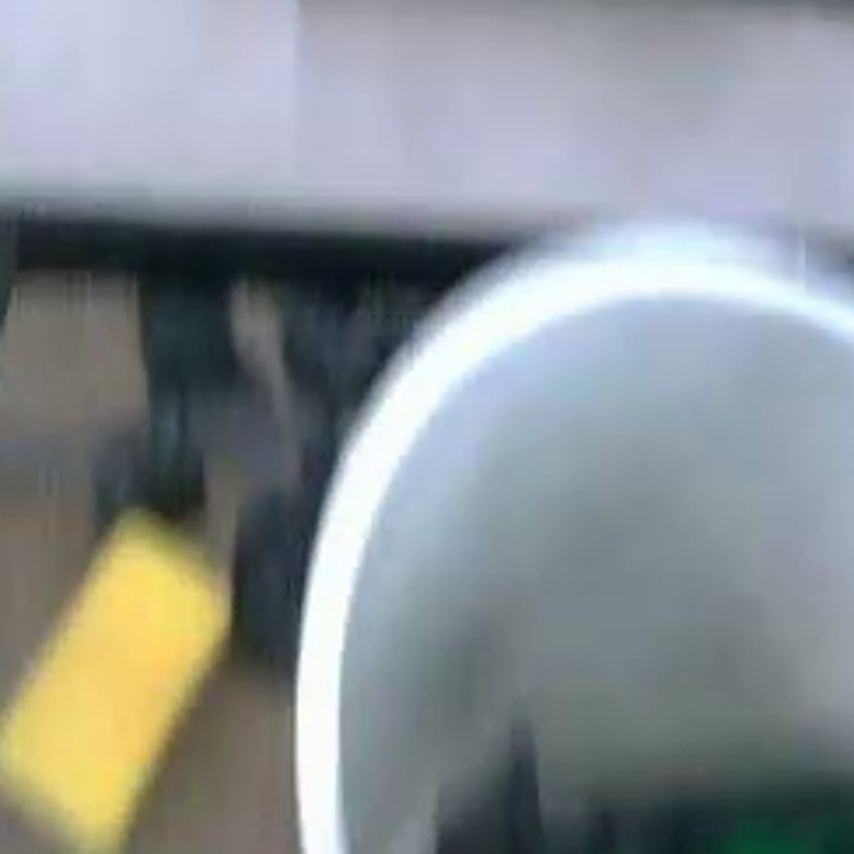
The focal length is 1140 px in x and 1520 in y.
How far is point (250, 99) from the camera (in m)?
0.615
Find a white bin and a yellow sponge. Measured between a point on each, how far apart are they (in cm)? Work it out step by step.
White bin: at (656, 519), depth ≈ 43.1 cm
Yellow sponge: at (78, 740), depth ≈ 51.9 cm
Offset in the image plane ≈ 25.8 cm
Depth offset = 51.9 - 43.1 = 8.8 cm
Total distance = √(offset in the image plane² + depth offset²) = √(25.8² + 8.8²) = 27.3 cm
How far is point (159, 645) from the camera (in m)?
0.544
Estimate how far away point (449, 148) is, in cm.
64.3
